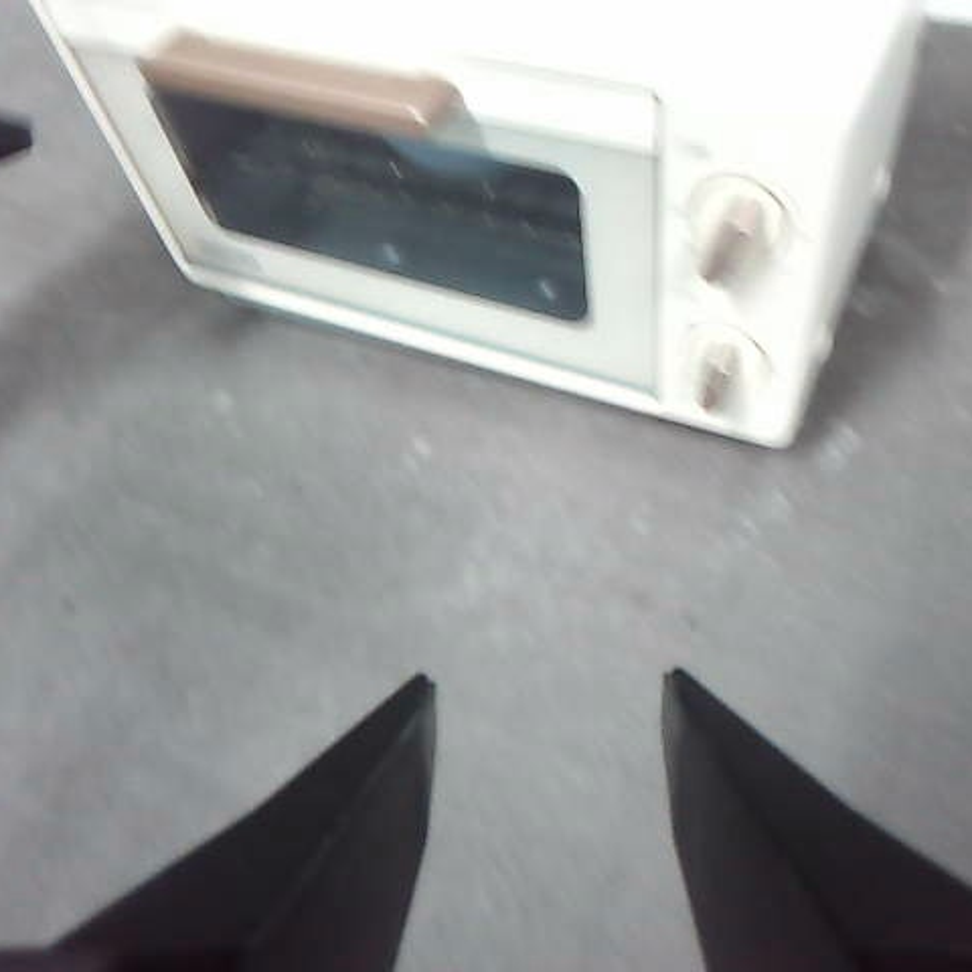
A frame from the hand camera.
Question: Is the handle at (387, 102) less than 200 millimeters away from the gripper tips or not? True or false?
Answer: False

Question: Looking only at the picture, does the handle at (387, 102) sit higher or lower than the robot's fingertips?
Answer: Higher

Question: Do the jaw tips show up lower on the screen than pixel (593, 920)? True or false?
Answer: False

